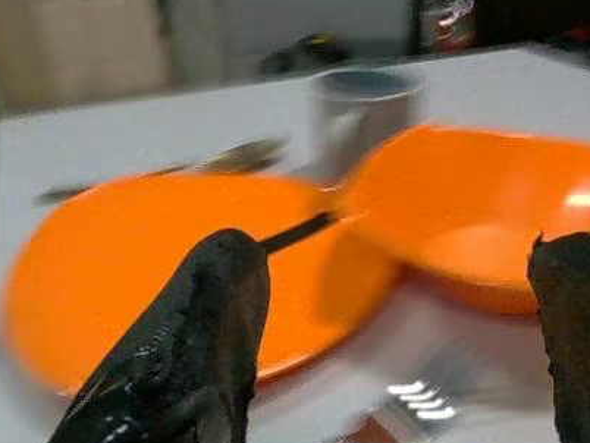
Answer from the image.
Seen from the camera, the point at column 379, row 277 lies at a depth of 335 mm.
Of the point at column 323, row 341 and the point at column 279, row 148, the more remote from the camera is the point at column 279, row 148.
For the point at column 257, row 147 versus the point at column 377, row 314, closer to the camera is the point at column 377, row 314.
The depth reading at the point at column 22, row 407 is 287 mm.
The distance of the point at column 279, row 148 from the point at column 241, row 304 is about 442 mm.
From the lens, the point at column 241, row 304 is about 87 mm away.
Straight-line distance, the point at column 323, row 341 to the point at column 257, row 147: 261 mm.
